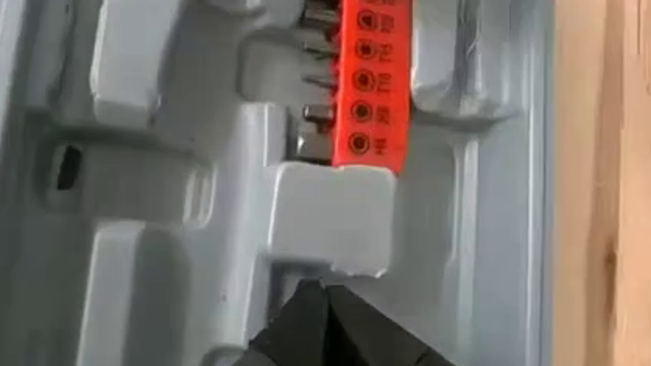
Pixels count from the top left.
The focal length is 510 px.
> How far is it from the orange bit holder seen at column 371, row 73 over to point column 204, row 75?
Roughly 3.8 centimeters in a straight line.
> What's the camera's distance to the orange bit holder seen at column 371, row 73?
11.9 centimeters from the camera.
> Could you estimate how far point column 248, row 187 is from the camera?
Point column 248, row 187 sits about 11.3 centimeters away.
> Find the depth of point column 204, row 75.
Roughly 11.4 centimeters.
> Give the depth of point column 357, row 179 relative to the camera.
The camera is 11.4 centimeters from point column 357, row 179.
